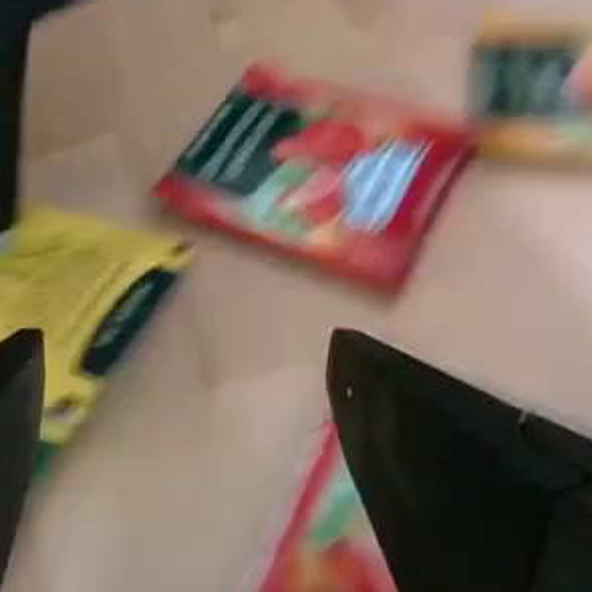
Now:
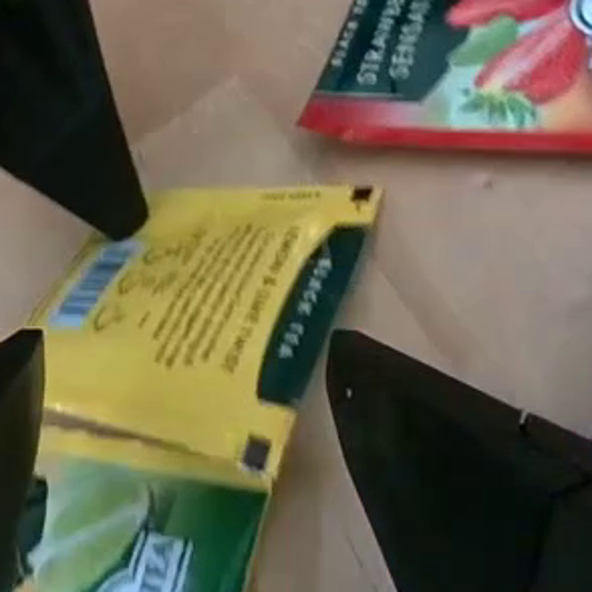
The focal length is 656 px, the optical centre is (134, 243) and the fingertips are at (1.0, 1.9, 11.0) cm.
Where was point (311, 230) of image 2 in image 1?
[138, 266]
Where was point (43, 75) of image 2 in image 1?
out of view
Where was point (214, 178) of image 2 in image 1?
[78, 206]
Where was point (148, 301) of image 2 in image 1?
[6, 286]
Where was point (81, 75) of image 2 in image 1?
[0, 95]
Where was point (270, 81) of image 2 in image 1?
[140, 148]
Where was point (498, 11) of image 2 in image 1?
[303, 155]
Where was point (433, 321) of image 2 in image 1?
[207, 352]
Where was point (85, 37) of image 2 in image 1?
[17, 79]
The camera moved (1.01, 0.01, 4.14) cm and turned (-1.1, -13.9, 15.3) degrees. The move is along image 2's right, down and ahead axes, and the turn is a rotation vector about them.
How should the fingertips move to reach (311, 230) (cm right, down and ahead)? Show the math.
Same point in image 1: (138, 266)
Lens distortion: small
Corrected for the turn = (138, 266) rotated by (1.1, 13.9, -15.3) degrees = (303, 230)
Shift in x = 303 - 311 = -8 px, too small to triangulate
Estimated depth: about 13.5 cm
Right of the camera = (x - centre x) * depth / focal length = (311 - 134) * 13.5 / 656 = 3.6 cm
Down from the camera = (y - centre y) * depth / focal length = (230 - 243) * 13.5 / 656 = -0.3 cm
From the fingertips = (right, down, depth) - fingertips = (3.6, -0.3, 13.5) - (1.0, 1.9, 11.0) = (2.6, -2.2, 2.5) cm
Between the fingers? no
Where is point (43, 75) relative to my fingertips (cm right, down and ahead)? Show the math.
Same point in image 1: out of view, so can't triangulate
Estimated depth: about 13.9 cm
Right of the camera = (x - centre x) * depth / focal length = (43 - 134) * 13.9 / 656 = -1.9 cm
Down from the camera = (y - centre y) * depth / focal length = (75 - 243) * 13.9 / 656 = -3.6 cm
From the fingertips = (right, down, depth) - fingertips = (-1.9, -3.6, 13.9) - (1.0, 1.9, 11.0) = (-2.9, -5.5, 2.9) cm
Between the fingers? no
